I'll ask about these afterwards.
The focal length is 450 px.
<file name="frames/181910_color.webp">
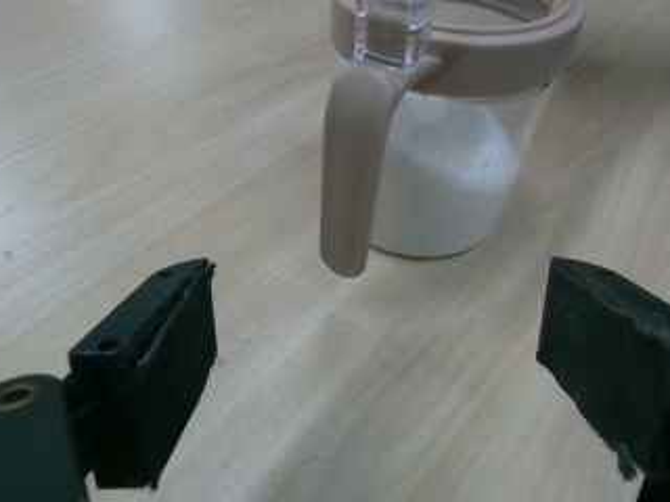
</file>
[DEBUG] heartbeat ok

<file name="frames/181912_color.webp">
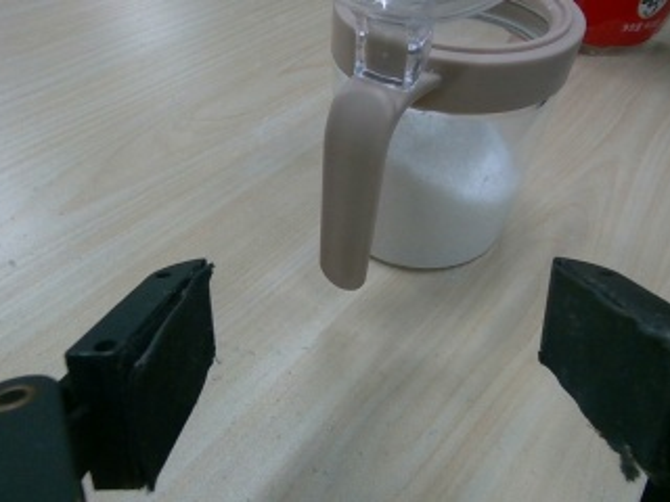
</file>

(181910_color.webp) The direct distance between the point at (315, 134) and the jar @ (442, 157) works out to 0.112 m.
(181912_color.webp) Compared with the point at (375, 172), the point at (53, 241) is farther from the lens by 0.074 m.
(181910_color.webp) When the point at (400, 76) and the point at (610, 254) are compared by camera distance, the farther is the point at (610, 254).
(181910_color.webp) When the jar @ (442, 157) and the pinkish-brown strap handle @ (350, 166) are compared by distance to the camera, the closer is the pinkish-brown strap handle.
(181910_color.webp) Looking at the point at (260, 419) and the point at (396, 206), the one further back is the point at (396, 206).
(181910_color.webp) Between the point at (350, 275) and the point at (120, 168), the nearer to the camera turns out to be the point at (350, 275).
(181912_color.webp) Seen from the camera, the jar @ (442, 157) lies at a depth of 0.150 m.
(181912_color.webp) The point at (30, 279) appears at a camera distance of 0.185 m.
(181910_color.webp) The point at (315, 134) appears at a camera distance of 0.249 m.
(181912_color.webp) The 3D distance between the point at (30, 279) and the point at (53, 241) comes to 0.021 m.
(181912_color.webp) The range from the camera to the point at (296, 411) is 0.153 m.
